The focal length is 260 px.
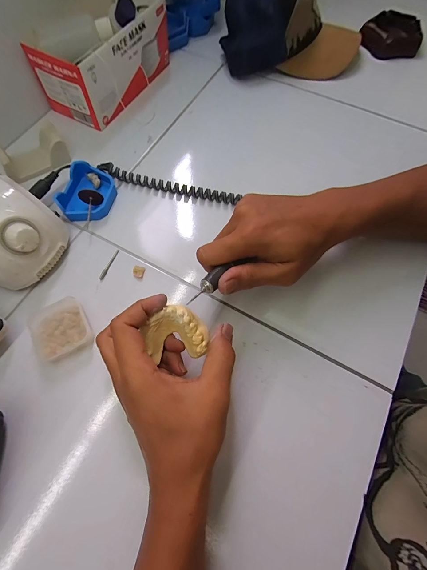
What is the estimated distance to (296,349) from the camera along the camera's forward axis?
288 mm

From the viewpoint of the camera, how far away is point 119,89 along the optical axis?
0.360 metres

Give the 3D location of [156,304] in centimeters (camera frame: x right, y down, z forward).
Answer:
(-5.1, 1.9, 22.3)

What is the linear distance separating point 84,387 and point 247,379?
0.177 m

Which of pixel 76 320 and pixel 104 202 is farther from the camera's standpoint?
pixel 104 202

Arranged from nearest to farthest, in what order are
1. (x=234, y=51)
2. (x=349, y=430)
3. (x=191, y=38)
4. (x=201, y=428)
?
(x=201, y=428) < (x=349, y=430) < (x=234, y=51) < (x=191, y=38)

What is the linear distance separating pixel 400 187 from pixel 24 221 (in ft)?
1.271

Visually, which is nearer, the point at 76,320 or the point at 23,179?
the point at 76,320

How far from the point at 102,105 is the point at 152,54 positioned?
131mm

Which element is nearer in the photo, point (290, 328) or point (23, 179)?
point (290, 328)

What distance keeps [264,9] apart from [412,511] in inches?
25.61

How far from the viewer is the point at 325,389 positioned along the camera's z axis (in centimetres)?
27.4

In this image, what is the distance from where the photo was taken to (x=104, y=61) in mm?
335

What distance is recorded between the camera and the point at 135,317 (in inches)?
8.27

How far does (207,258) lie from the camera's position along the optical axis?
0.817ft

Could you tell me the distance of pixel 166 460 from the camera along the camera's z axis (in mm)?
179

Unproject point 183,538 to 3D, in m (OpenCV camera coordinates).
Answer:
(-0.021, 0.171, 0.165)

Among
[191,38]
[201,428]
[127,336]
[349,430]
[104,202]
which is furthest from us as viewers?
[191,38]

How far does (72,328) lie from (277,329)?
22.6 centimetres

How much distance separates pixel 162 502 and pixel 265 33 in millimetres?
608

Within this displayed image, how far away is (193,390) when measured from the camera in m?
0.191

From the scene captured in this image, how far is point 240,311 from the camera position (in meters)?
0.299

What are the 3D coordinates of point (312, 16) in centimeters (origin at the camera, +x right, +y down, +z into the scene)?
(15.5, -42.7, 44.8)
